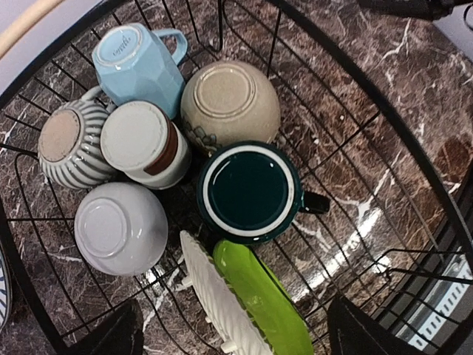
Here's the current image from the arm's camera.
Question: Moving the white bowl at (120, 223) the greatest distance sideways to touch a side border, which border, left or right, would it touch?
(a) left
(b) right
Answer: b

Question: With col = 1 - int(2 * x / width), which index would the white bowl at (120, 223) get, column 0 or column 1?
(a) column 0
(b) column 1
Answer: b

